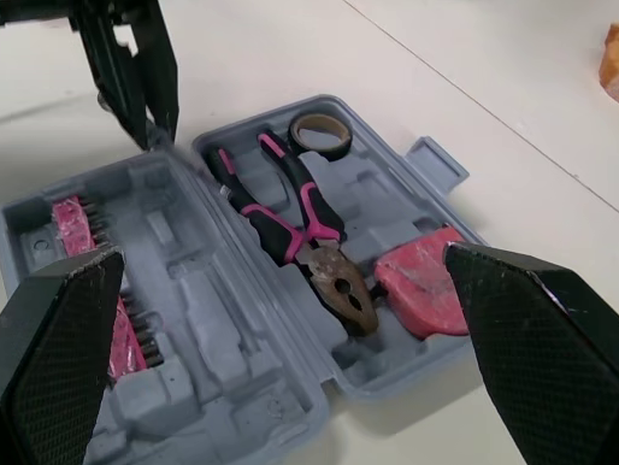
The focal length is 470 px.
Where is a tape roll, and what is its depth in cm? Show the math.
Pixel: (316, 122)
Endpoints: (289, 128), (351, 143)
Span in the image = √((351 - 289)² + (143 - 128)²) = 64 px
Real span ≈ 4.4 cm
Depth = focal length · real span / span in the image = 470 · 4.4 / 64 = 32.3 cm
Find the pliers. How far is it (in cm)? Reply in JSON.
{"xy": [334, 276], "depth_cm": 25.8}
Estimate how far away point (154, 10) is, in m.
0.236
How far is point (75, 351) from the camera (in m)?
0.074
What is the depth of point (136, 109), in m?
0.246
